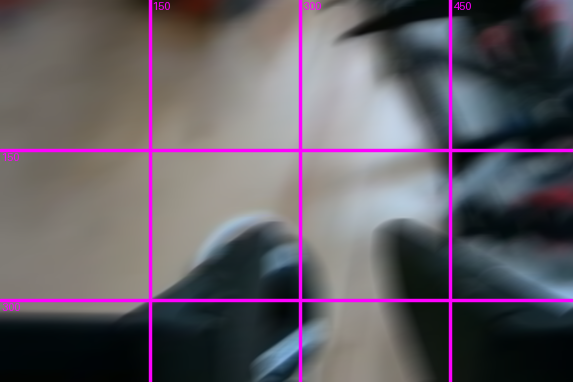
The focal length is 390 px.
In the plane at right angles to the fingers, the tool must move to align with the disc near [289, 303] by 0.4 inches left and 2.8 inches down.
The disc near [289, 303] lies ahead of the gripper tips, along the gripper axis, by 2.4 inches.
